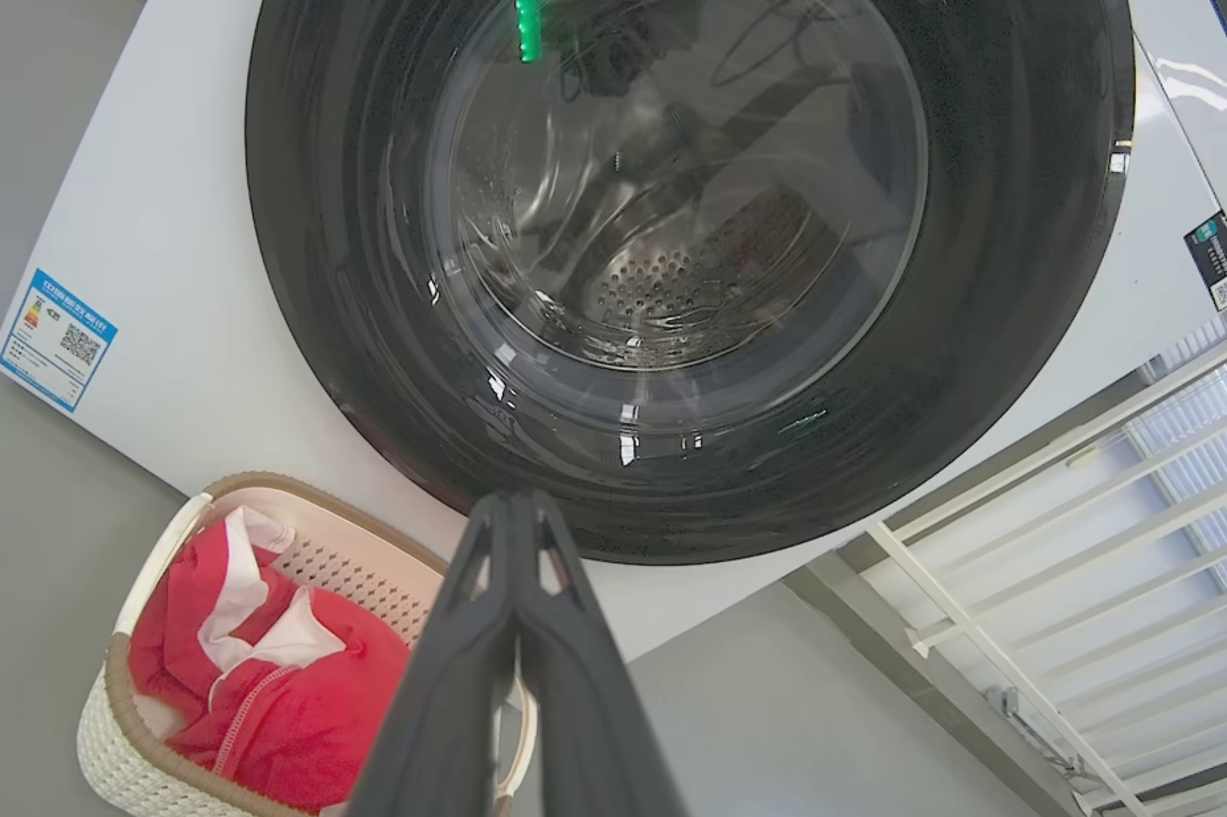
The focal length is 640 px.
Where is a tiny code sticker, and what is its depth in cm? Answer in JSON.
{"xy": [61, 333], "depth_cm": 45.3}
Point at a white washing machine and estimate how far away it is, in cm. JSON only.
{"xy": [667, 225], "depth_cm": 39.4}
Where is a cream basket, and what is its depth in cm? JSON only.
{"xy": [355, 558], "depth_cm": 49.6}
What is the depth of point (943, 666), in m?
1.454
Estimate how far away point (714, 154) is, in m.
0.369
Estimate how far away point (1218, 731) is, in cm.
139.3
